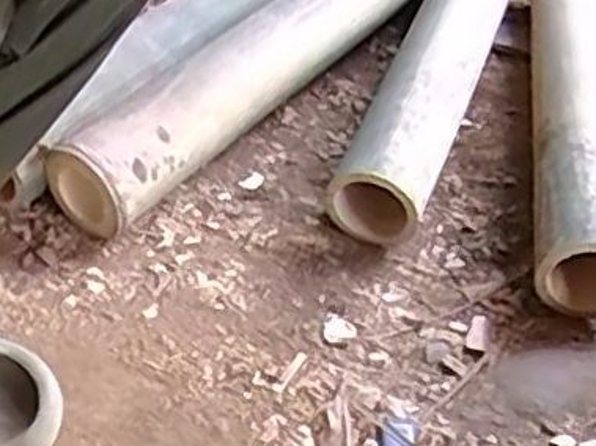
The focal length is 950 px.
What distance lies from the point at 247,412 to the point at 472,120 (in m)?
0.40

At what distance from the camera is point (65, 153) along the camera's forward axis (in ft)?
2.35

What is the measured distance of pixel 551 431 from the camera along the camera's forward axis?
63.1 cm

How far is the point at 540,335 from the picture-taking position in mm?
710

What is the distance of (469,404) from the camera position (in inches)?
25.70

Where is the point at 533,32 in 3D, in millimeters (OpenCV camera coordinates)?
(240, -190, 992)

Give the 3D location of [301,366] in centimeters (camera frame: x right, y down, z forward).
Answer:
(0.3, 10.3, 66.8)

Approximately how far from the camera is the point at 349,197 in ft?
2.58

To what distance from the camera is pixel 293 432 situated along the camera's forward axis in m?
0.63

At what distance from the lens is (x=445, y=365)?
2.237ft

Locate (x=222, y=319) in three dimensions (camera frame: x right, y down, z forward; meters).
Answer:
(-0.055, 0.072, 0.698)

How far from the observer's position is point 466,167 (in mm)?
859

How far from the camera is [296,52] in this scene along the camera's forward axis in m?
0.87
